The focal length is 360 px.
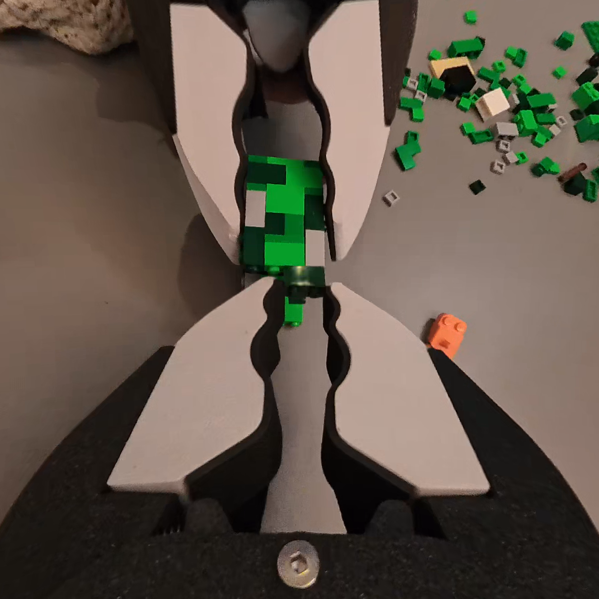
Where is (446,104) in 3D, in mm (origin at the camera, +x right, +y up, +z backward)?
(107, 141, -270)

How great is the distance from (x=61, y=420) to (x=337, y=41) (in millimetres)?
201

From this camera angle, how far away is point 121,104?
0.225 metres

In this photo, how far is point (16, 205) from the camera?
19.8 centimetres

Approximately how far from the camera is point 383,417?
0.074 meters

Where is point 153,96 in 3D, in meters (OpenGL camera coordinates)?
(-0.090, 0.124, -0.231)

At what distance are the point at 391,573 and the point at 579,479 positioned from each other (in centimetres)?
23.0

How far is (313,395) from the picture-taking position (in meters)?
0.196

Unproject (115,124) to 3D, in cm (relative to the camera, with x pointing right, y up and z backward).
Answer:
(-10.9, 10.3, -22.1)

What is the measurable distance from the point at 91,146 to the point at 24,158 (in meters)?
0.035

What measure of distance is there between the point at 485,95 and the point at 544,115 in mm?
55

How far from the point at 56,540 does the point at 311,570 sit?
0.127ft

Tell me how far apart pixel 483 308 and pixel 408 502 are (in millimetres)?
196

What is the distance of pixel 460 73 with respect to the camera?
0.265 m

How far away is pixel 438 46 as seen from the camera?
0.284 metres

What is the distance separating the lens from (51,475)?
0.063 metres

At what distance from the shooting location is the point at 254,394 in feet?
0.262

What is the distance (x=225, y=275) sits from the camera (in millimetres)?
206
